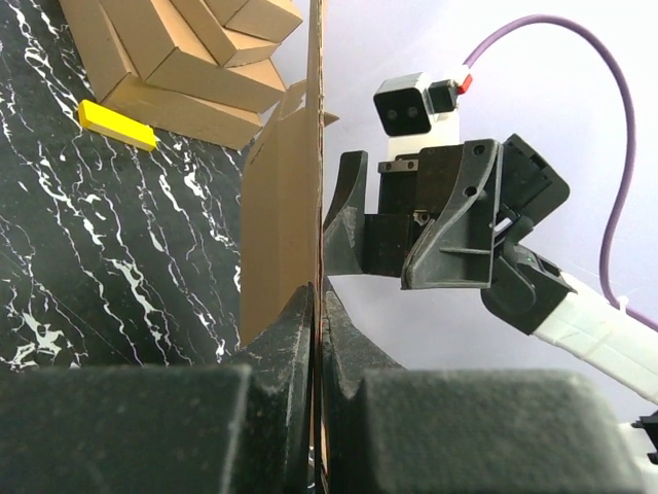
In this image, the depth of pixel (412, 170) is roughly 31.9 centimeters.
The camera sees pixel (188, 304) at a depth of 44.4 centimeters.
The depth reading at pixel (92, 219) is 39.2 centimeters.
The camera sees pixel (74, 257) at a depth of 35.9 centimeters.
